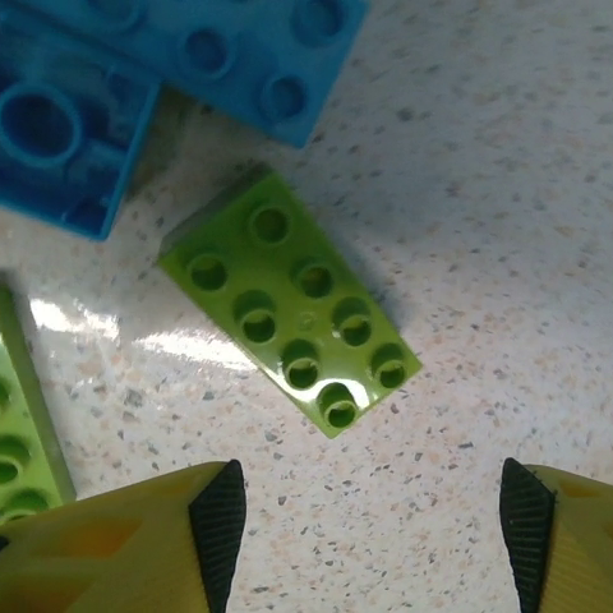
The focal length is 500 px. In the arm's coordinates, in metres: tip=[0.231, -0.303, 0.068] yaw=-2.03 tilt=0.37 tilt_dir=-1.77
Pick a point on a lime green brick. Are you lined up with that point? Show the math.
Lime green brick: pixel (290, 319)
Spot straight below the gripper: (326, 397)
Offset right in the picture ≈ -0.007 m
Offset up in the picture ≈ 0.021 m
Picture right, in the arm's axes = (cos(yaw), sin(yaw)) = (cos(-2.03), sin(-2.03)) = (-0.443, -0.896)
Picture up, in the arm's axes = (-sin(yaw), cos(yaw)) = (0.896, -0.443)
Move = offset right × picture right + offset up × picture up = -0.007 × (-0.443, -0.896) + 0.021 × (0.896, -0.443) = (0.022, -0.003) m
New position = tip + move = (0.231, -0.303) + (0.022, -0.003) = (0.253, -0.306) m
Distance to move = √(0.022² + (-0.003)²) = 0.022 m
Lined up (within 0.02 m)? 0.022 ≥ 0.02, so no
